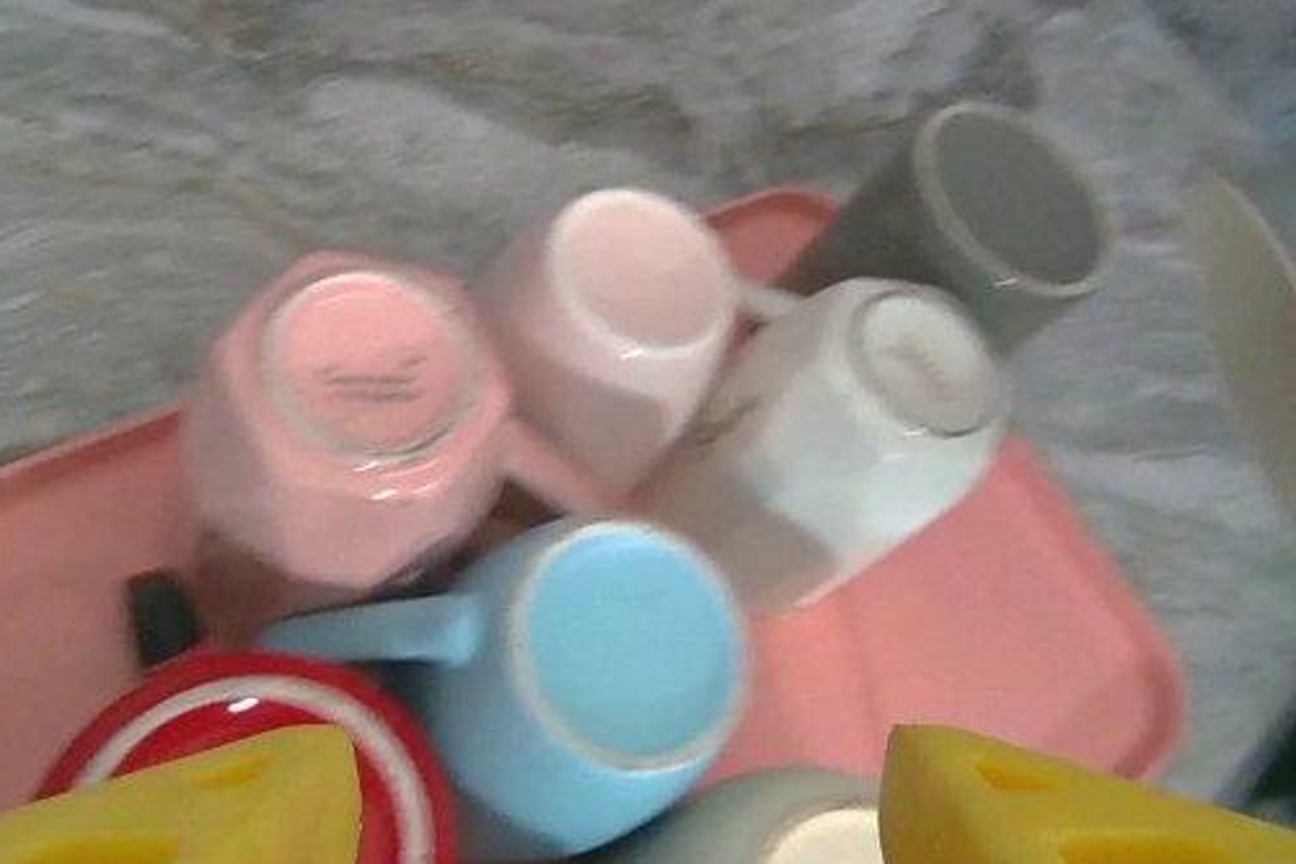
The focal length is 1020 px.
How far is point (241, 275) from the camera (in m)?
0.344
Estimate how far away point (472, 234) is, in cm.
38.5
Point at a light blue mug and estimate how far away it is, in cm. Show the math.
Location: (572, 684)
Endpoints: (476, 564), (580, 851)
Apparent size = sqrt((580 - 476)**2 + (851 - 564)**2) = 305 px
Actual size ~ 6.8 cm
Depth = focal length * actual size / apparent size = 1020 * 6.8 / 305 = 22.7 cm
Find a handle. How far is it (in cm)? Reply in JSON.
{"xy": [422, 629], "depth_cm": 22.3}
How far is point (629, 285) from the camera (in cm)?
26.5
